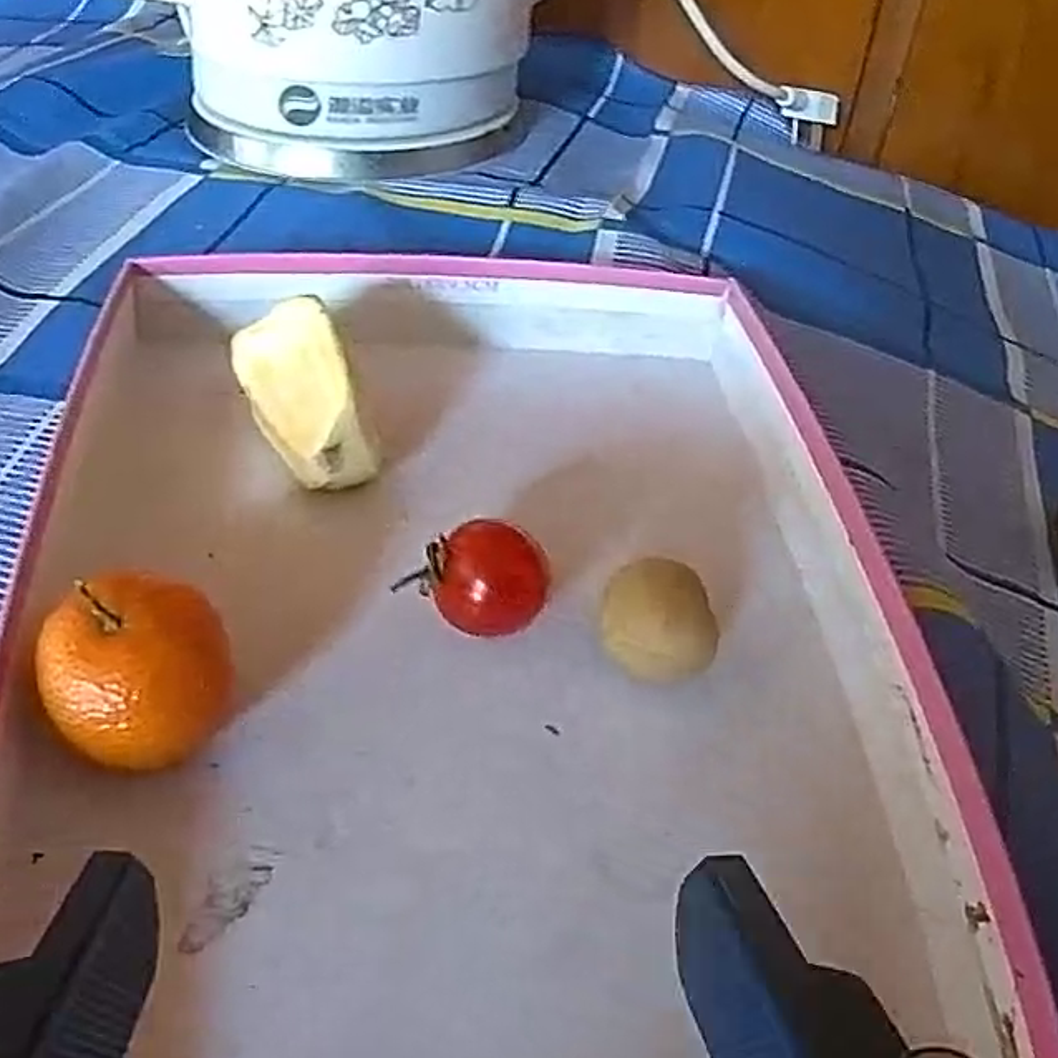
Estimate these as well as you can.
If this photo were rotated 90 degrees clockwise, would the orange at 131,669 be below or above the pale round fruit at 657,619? above
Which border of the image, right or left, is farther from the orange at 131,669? right
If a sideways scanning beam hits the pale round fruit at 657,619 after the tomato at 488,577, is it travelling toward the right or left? right
